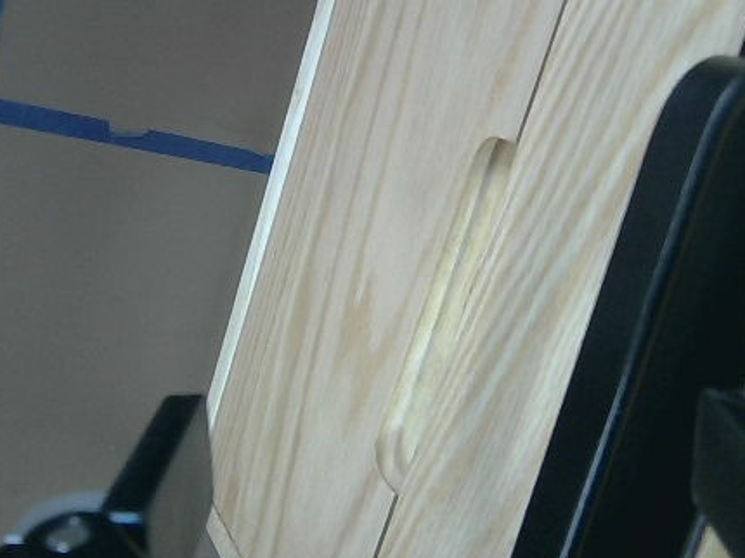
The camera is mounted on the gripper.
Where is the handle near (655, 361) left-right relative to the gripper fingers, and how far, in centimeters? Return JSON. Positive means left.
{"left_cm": -3.8}

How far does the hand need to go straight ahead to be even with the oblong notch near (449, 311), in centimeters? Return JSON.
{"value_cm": 9.4}

